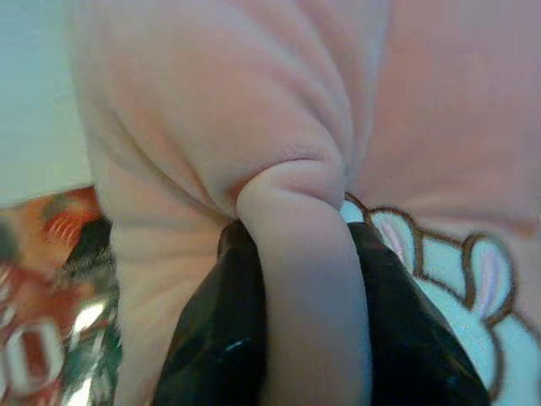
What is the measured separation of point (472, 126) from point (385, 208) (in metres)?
0.038

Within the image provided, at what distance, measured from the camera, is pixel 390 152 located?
106mm

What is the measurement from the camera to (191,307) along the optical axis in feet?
0.205

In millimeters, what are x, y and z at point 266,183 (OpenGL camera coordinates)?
(-1, 5, -73)

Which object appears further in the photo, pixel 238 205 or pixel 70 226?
pixel 70 226

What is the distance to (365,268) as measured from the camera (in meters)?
0.067

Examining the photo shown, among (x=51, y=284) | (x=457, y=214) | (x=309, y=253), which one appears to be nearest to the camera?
(x=309, y=253)

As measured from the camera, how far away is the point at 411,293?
62mm

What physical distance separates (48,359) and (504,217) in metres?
0.166

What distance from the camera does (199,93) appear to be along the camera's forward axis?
82mm

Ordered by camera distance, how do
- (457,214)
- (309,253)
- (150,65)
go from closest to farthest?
(309,253), (150,65), (457,214)

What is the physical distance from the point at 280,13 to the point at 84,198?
0.392 ft

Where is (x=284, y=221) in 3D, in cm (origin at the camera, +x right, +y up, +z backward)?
(0.2, -0.3, -6.8)

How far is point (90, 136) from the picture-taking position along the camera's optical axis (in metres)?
0.110

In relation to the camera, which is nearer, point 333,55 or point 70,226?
point 333,55

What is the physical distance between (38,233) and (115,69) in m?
0.093

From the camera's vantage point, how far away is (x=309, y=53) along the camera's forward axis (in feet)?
0.279

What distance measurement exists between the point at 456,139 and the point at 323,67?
0.050 meters

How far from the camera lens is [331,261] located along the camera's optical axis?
0.064 metres

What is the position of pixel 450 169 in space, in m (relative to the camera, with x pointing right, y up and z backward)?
(0.055, 0.011, -0.107)

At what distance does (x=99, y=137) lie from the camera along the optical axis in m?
0.106

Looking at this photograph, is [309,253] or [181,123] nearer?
[309,253]

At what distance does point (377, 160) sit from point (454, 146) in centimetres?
2.5
